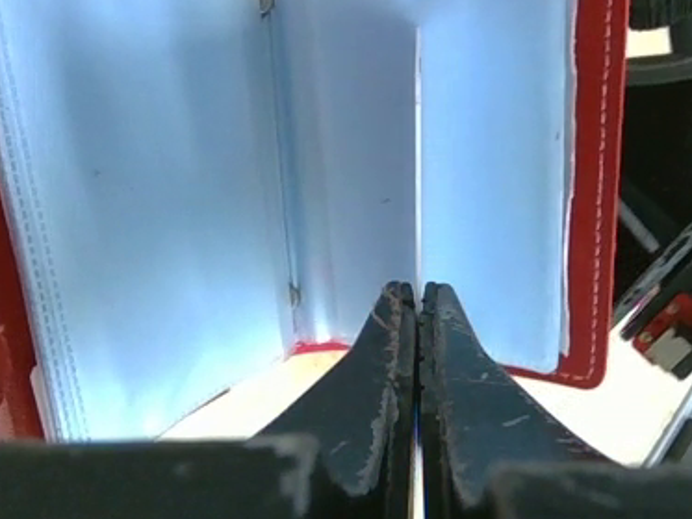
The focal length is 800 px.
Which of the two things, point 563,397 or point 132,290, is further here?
point 563,397

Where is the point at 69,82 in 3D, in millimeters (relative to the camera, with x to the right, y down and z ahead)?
(-47, -30, 139)

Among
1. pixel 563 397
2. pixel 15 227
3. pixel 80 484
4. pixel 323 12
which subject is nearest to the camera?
pixel 80 484

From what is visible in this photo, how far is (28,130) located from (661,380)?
1.287ft

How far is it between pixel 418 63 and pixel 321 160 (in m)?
0.031

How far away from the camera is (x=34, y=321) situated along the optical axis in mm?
148

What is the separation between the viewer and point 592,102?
0.507ft

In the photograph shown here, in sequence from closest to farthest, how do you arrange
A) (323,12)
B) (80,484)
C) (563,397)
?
(80,484) < (323,12) < (563,397)

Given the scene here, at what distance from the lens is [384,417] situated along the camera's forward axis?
0.280 feet

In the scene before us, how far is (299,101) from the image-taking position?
171 mm

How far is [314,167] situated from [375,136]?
17mm

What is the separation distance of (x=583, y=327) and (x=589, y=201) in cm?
2.9

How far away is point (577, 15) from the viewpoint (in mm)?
148

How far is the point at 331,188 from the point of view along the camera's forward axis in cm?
17.6

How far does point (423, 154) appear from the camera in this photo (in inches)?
6.55

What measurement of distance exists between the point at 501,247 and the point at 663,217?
0.043m

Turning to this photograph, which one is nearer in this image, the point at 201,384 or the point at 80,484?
the point at 80,484

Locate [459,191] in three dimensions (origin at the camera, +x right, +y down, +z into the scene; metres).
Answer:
(0.024, -0.015, 0.169)

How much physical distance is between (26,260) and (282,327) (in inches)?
2.45

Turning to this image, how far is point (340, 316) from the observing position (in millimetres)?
186

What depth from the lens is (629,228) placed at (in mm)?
182

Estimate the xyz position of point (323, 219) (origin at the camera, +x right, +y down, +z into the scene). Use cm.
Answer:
(-0.4, -0.9, 17.9)
